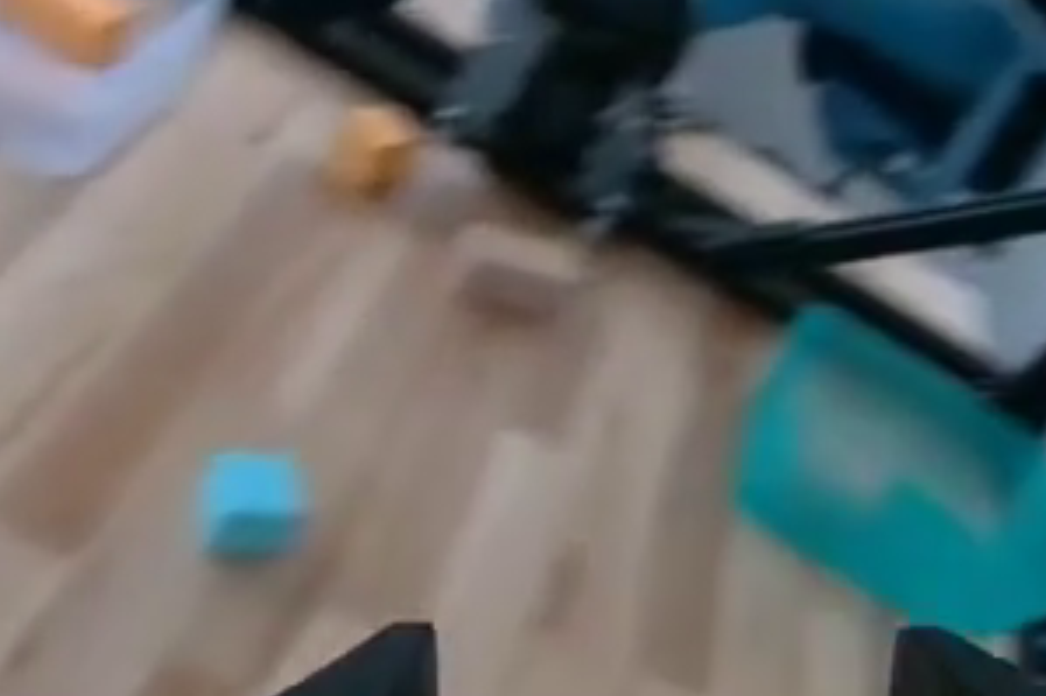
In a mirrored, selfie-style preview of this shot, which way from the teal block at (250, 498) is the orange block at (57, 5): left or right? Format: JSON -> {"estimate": "right"}
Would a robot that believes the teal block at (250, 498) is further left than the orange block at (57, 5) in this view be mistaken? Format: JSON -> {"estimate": "yes"}
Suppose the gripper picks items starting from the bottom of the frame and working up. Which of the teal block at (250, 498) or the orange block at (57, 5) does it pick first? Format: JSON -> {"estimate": "the teal block"}
